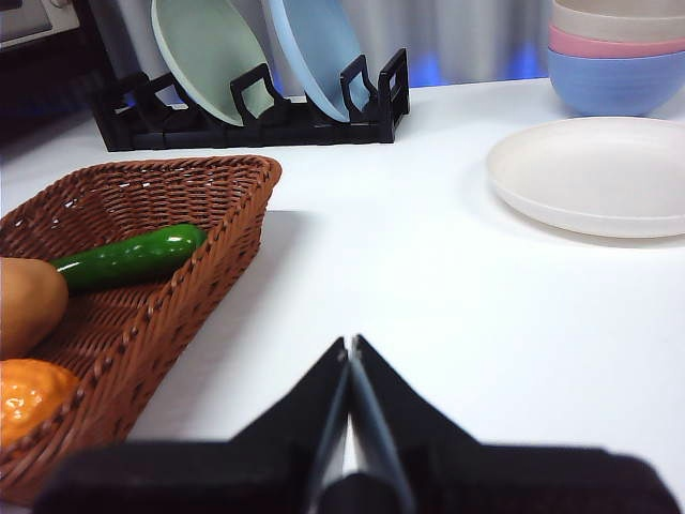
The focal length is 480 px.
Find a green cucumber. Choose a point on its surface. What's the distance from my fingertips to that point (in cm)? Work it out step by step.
Where the fingertips would meet: at (350, 348), depth ≈ 13.4 cm
Green cucumber: at (134, 258), depth ≈ 33.3 cm
Forward = object depth - fingertip depth = 33.3 - 13.4 = 19.9 cm
Right of the fingertips ≈ -14.9 cm
Down from the fingertips ≈ -2.4 cm
Total distance = √(forward² + right² + down²) = √(19.9² + (-14.9)² + (-2.4)²) = 25.0 cm
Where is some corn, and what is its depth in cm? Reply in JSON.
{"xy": [27, 397], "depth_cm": 21.1}
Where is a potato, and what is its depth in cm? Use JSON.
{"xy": [27, 305], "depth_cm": 27.2}
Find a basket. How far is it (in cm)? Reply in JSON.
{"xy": [183, 278], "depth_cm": 26.2}
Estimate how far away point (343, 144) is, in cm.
58.6
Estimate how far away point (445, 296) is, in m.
0.316
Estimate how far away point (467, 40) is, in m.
0.713
